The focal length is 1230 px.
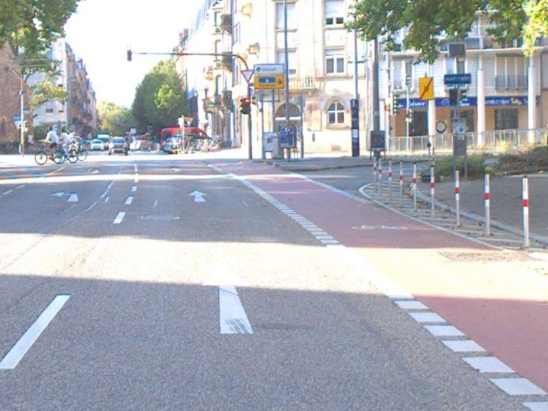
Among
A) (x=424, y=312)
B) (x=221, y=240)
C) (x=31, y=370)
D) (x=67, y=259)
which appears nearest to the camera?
(x=31, y=370)

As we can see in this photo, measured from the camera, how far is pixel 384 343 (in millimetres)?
8991

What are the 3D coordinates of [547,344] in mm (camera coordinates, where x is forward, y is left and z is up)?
(9049, -1982, -956)

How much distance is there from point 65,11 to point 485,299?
55.7 metres

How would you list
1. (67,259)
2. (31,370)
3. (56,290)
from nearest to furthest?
(31,370), (56,290), (67,259)

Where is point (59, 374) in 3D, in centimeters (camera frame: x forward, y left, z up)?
(766, 134, -100)

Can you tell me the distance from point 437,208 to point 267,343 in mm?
16472

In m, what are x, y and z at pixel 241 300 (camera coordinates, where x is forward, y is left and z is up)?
(11.24, 0.29, -0.82)

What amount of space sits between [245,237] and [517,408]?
10778mm

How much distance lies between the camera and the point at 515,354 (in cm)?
860

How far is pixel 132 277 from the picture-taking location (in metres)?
12.9

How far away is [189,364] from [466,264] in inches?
264

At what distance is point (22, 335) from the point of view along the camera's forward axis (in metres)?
9.10

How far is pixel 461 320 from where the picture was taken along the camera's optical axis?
1010 centimetres

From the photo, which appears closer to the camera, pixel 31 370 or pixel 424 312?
pixel 31 370

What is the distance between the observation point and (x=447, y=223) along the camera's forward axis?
67.9 ft

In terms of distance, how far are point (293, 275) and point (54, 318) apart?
3.80m

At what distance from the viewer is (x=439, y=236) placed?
18.3 metres

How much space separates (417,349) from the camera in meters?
8.81

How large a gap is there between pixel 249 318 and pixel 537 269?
15.9 feet

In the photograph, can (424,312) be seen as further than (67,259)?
No

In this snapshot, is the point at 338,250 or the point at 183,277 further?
the point at 338,250

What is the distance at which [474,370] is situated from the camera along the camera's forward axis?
8018mm
